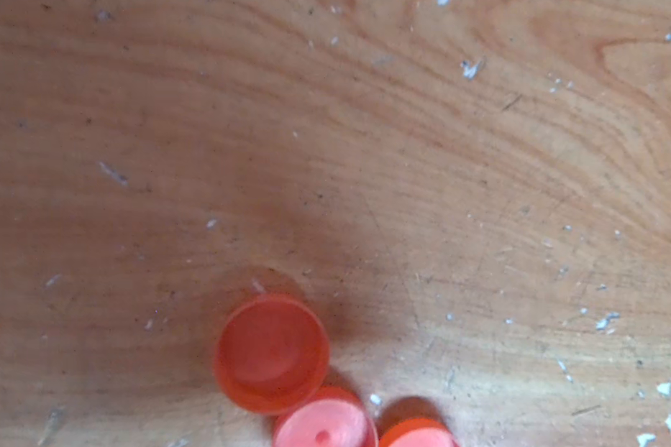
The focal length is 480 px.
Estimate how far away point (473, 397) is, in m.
0.138
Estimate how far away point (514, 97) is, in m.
0.131
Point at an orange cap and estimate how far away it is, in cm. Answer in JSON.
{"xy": [272, 343], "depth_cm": 11.8}
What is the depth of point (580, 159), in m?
0.138
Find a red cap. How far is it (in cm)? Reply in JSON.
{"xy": [324, 445], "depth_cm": 12.5}
